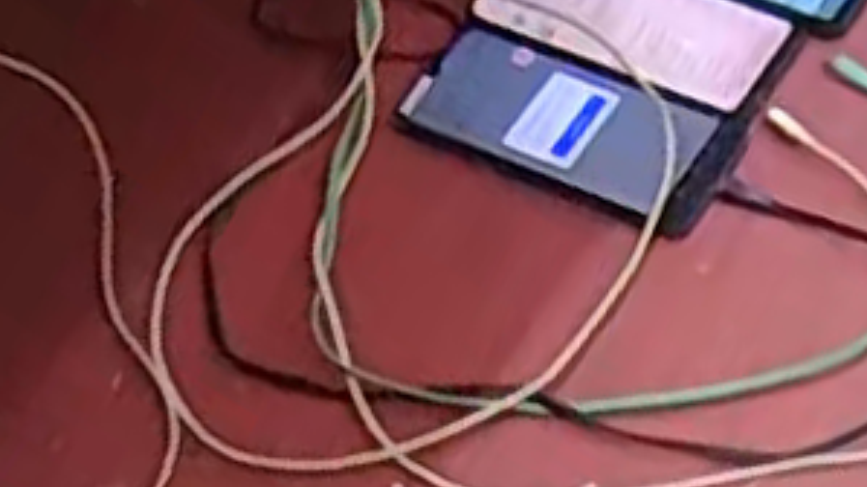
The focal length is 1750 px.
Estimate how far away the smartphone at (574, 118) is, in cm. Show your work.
Opposite edges: (430, 69), (718, 186)
Physical span parallel to the image plane ≈ 15.4 cm
Span in pixels = √((718 - 430)² + (186 - 69)²) = 311 px
Distance = focal length × physical span / span in pixels = 1750 × 15.4 / 311 = 86.7 cm
